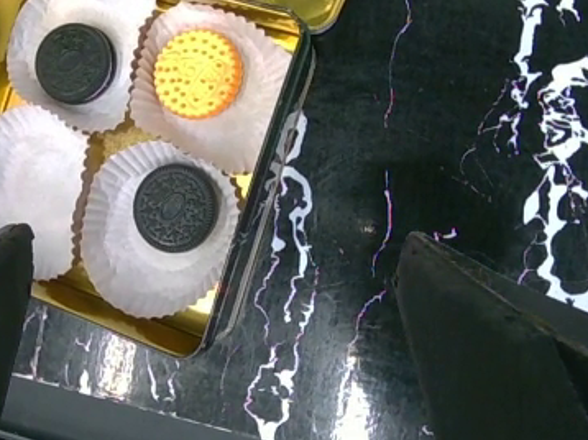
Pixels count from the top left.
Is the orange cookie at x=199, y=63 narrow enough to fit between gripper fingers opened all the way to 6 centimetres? yes
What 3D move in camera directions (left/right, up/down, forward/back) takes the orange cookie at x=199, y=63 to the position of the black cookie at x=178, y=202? left: 1.1 centimetres; down: 7.3 centimetres; back: 0.2 centimetres
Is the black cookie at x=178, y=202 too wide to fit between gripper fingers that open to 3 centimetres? yes
